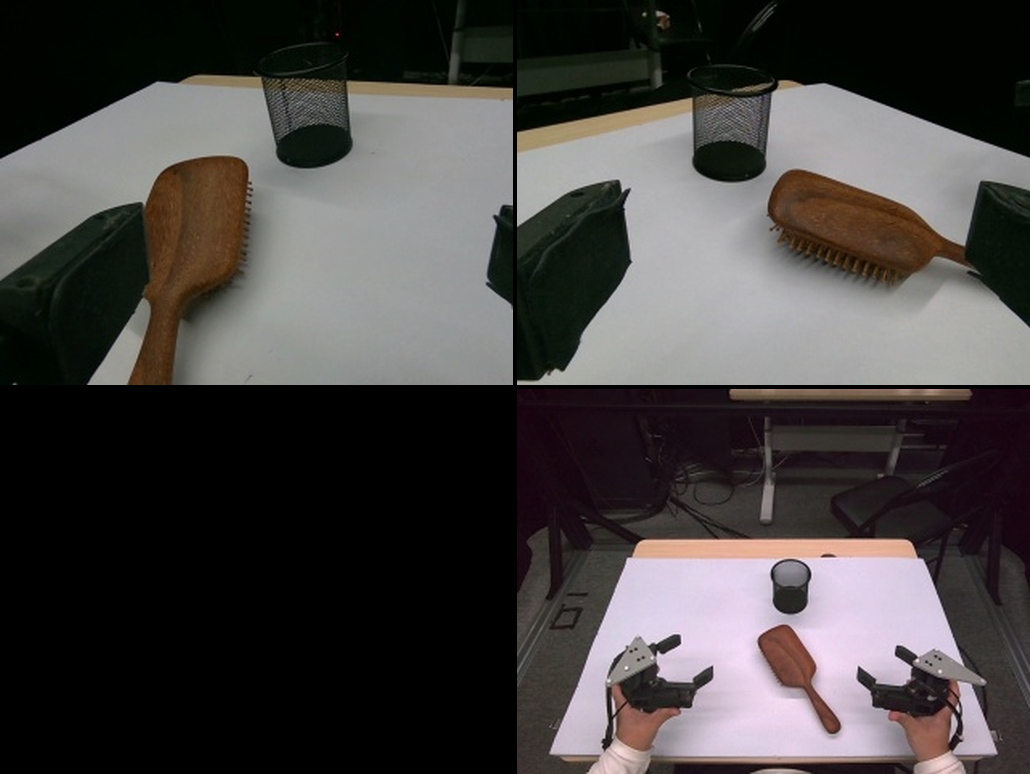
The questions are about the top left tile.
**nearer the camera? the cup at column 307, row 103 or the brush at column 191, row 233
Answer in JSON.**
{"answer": "brush"}

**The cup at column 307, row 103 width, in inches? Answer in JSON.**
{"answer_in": 3.0}

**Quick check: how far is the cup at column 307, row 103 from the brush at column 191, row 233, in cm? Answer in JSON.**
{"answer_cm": 15.6}

